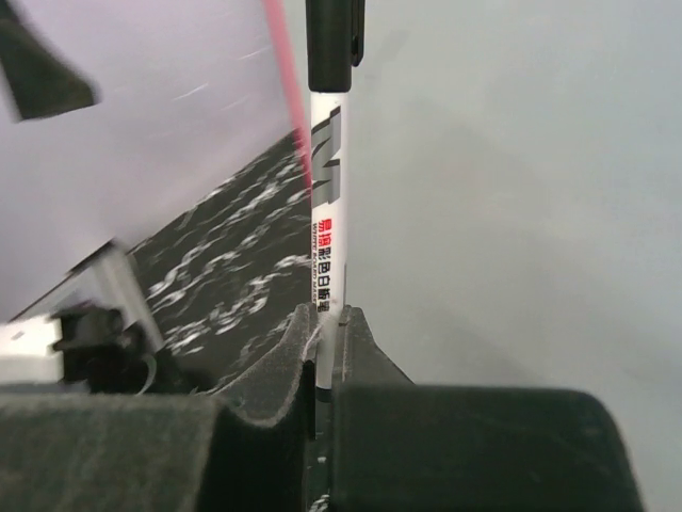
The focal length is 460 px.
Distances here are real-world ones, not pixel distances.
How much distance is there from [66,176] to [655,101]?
791 millimetres

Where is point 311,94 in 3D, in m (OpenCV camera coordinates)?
(-0.007, -0.041, 0.119)

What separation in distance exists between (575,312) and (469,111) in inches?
4.51

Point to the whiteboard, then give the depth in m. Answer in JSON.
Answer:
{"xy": [586, 192], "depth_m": 0.192}

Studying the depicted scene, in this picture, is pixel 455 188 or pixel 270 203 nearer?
pixel 455 188

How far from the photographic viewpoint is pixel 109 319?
1.848 ft

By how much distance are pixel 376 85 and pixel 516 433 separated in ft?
0.762

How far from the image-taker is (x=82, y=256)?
2.703 feet

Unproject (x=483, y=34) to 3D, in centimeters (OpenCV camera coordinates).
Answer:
(5.8, -9.0, 18.6)

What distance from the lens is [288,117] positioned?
86.5 cm

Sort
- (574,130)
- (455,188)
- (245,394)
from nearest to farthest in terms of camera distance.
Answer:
(245,394)
(574,130)
(455,188)

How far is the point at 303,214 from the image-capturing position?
0.717 metres

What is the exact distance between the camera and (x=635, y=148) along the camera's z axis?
169mm

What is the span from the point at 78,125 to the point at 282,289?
0.397 meters

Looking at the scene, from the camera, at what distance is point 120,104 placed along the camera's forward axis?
0.714m

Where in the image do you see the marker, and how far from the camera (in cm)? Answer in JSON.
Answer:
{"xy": [327, 213], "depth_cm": 13.0}

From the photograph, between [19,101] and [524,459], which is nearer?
[524,459]

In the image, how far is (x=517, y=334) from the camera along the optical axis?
272 millimetres

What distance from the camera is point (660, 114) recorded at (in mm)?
157
